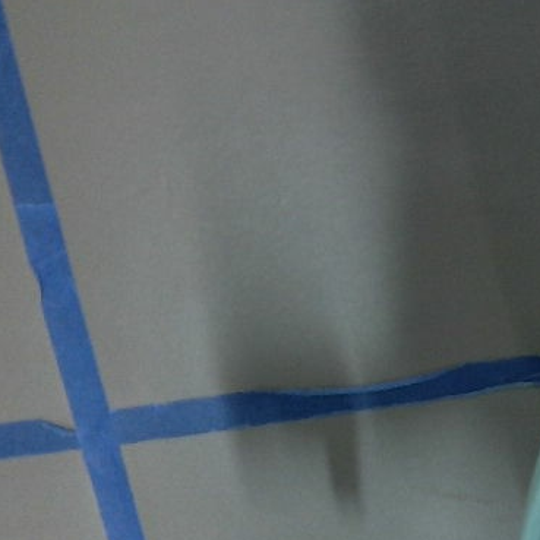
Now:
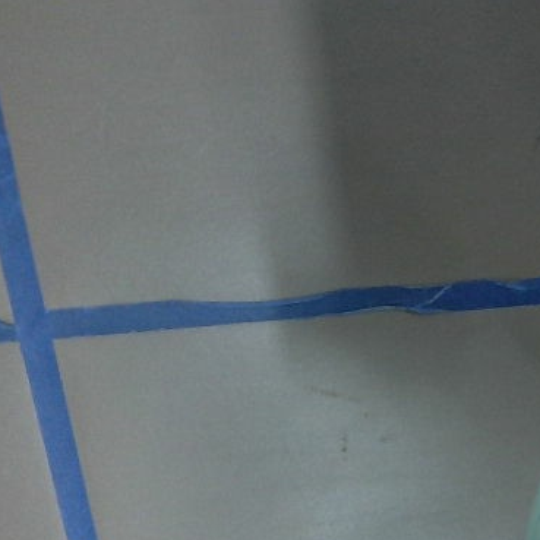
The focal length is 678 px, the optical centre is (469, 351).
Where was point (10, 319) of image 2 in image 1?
[70, 424]
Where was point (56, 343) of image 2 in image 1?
[124, 448]
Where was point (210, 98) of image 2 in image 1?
[291, 137]
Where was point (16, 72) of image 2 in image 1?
[61, 125]
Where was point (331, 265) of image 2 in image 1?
[450, 335]
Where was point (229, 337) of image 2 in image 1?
[327, 431]
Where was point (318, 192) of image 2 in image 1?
[430, 243]
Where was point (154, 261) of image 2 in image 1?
[234, 343]
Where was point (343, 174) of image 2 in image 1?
[461, 219]
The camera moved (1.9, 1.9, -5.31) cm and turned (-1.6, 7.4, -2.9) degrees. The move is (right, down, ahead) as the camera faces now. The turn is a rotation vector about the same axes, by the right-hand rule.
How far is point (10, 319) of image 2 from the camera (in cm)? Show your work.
Same point in image 1: (70, 424)
Lens distortion: small
With the camera's turn undone = (70, 424) rotated by (1.6, -7.4, 2.9) degrees = (-60, 386)
Disparity in x = -60 − 10 = -70 px
Pixels from centre = -60 − 469 = -529 px
Depth = (focal length × move right − pixels from centre × move ahead) / disparity = (678 × 1.9 − (-529) × (-5.31)) / (-70) = (1288.2 − 2808.99) / (-70) = -1520.79 / (-70) = 21.7 cm
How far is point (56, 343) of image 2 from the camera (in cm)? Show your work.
Same point in image 1: (124, 448)
Lens distortion: small
With the camera's turn undone = (124, 448) rotated by (1.6, -7.4, 2.9) degrees = (2, 414)
Disparity in y = 414 − 343 = 71 px
Pixels from centre = 414 − 351 = 63 px
Depth = (focal length × move down − pixels from centre × move ahead) / disparity = (678 × 1.9 − 63 × (-5.31)) / 71 = (1288.2 − (-334.53)) / 71 = 1622.73 / 71 = 22.9 cm
